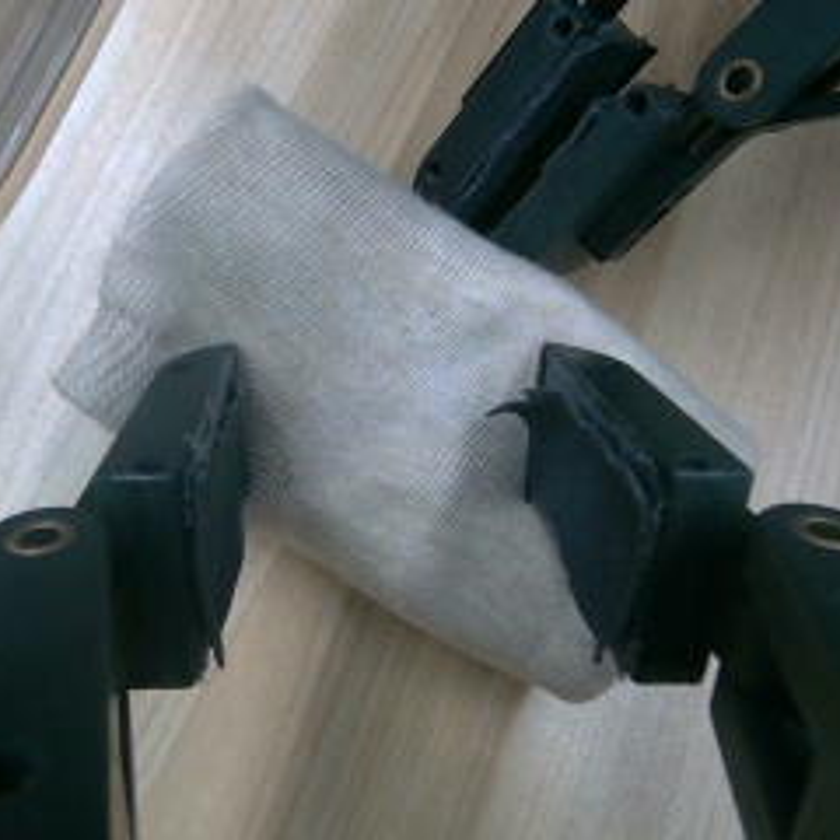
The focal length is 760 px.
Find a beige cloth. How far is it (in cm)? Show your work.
Pixel: (288, 257)
Edges: (308, 550), (495, 250)
Size in pixels = √((495 - 308)² + (550 - 250)²) = 354 px
Physical size ≈ 4.8 cm
Depth = focal length · physical size / size in pixels = 760 · 4.8 / 354 = 10.3 cm
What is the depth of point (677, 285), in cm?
13.7
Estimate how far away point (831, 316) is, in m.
0.136
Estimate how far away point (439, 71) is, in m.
0.147
